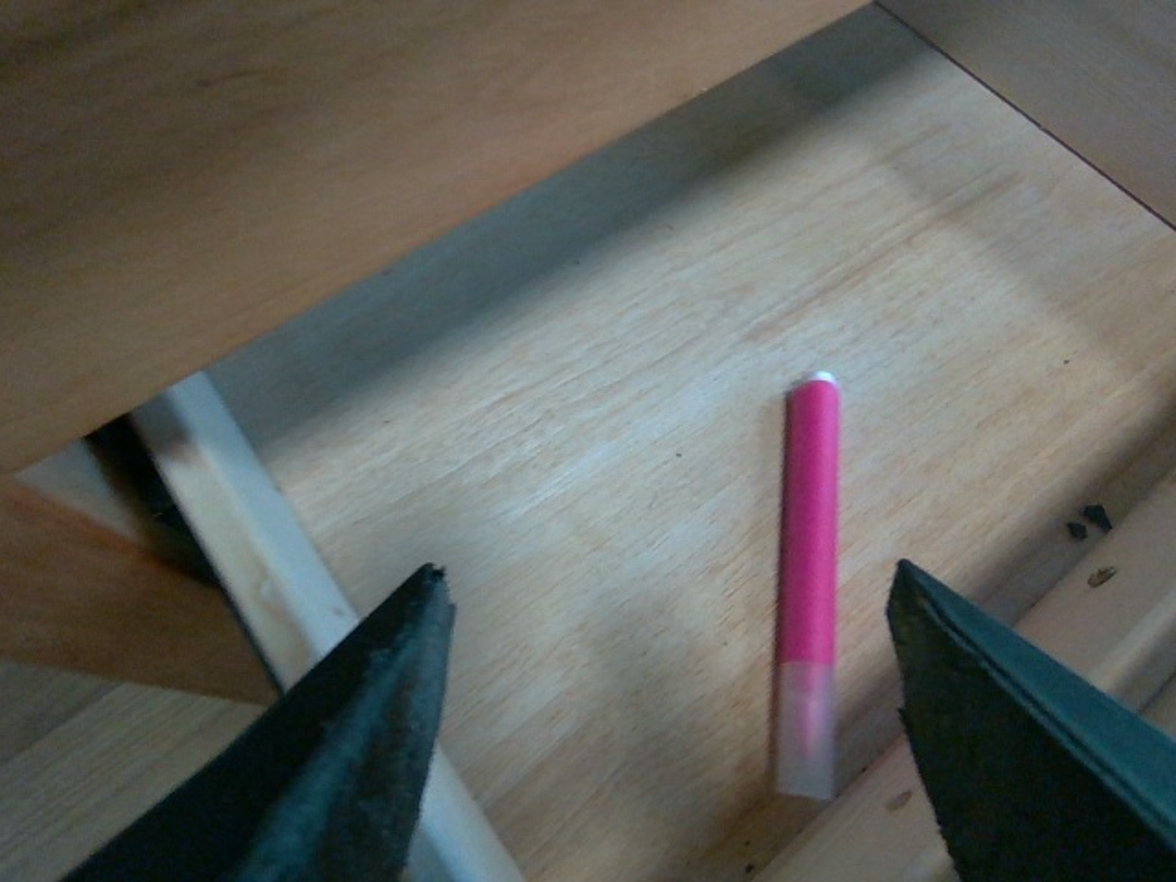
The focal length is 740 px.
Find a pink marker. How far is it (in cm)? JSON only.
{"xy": [805, 605], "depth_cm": 22.3}
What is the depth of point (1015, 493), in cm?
24.5
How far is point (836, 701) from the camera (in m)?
0.216
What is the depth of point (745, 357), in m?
0.264
